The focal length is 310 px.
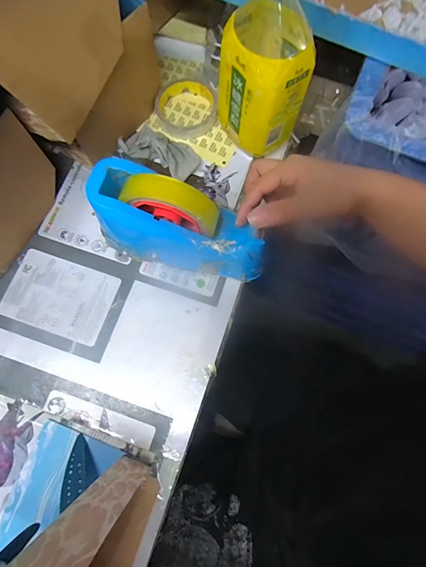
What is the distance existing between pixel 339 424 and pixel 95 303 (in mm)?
342

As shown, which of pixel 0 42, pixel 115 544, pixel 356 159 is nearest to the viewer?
pixel 0 42

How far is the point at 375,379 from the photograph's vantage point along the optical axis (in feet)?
1.266

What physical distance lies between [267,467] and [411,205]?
0.396 metres

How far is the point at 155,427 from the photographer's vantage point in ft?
1.153

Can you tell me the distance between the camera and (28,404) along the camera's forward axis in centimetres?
35.5

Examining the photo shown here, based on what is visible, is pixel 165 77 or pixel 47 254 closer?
pixel 47 254

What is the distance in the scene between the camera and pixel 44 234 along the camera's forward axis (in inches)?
16.09

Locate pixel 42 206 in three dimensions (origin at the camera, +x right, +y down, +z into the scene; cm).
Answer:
(-22.5, -10.2, 41.1)

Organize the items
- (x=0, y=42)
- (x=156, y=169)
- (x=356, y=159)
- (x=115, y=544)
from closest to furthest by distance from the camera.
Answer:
(x=0, y=42) < (x=115, y=544) < (x=356, y=159) < (x=156, y=169)

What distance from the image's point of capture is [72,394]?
360 mm

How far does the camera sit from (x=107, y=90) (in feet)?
1.205

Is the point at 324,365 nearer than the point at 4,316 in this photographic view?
No

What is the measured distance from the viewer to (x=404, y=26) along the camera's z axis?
366mm

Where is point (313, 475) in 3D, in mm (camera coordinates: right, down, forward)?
(124, 238, 384)

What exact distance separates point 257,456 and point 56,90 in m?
0.532

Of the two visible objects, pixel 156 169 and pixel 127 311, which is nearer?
pixel 127 311

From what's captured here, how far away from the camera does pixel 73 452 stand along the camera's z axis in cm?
33.3

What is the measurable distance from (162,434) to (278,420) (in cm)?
19.3

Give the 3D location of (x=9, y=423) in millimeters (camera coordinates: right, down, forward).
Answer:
(-230, 158, 352)

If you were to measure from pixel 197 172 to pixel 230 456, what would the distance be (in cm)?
44.6

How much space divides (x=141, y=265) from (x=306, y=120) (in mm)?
326

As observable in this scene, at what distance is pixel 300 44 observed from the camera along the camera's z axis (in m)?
0.340
